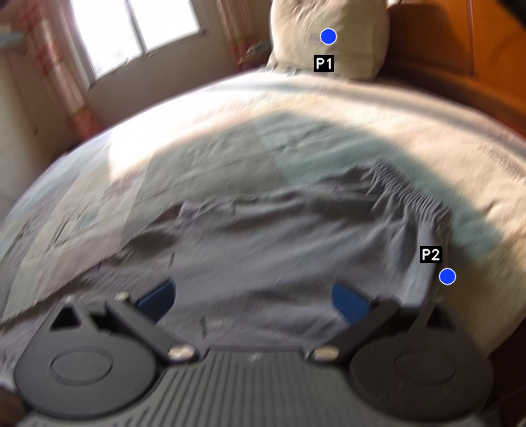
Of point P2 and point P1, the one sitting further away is point P1.
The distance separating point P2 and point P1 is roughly 745 mm.
